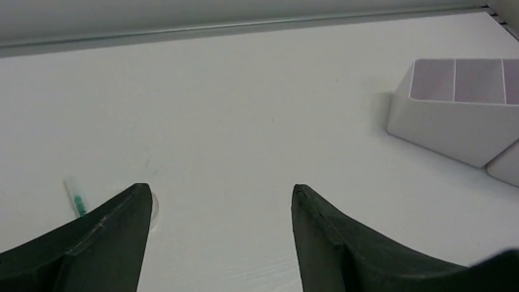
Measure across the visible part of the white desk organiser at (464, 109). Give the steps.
Real size ~ 14.0 cm
Edge pixels: (468, 59), (468, 162)
Size in the image = 162 - 59 = 103 px
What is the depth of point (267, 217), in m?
0.442
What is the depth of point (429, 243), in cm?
45.2
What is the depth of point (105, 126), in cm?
48.3
